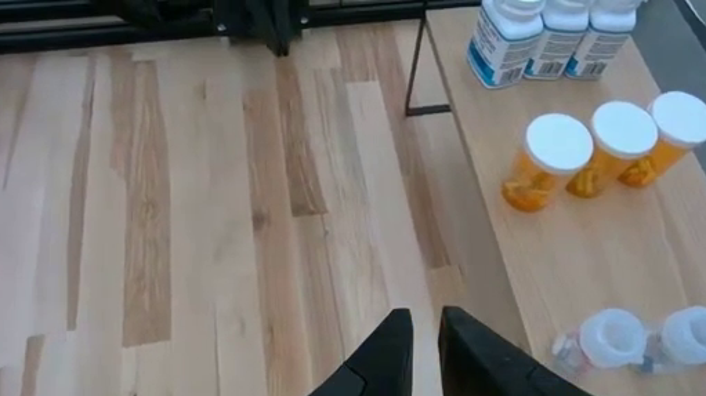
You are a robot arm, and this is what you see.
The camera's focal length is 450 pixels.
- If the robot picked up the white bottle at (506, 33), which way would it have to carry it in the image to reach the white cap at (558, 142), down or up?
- down
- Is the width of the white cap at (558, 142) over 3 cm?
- yes
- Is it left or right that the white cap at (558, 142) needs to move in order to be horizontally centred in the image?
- left
